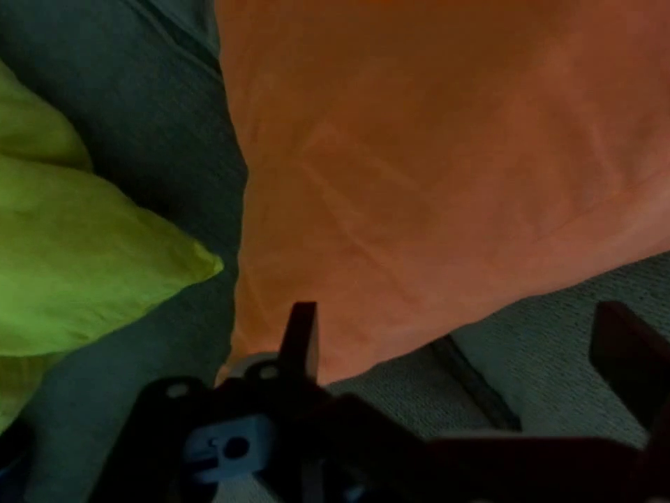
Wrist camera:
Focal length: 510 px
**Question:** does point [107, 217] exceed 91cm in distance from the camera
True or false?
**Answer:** False

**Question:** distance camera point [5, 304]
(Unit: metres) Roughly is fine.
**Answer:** 0.36m

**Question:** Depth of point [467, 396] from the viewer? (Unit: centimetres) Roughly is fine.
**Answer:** 35cm

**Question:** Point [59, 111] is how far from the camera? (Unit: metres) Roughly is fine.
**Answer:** 0.43m

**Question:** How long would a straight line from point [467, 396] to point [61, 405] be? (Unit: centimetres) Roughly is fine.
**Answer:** 46cm

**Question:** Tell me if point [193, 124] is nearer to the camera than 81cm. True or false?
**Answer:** True

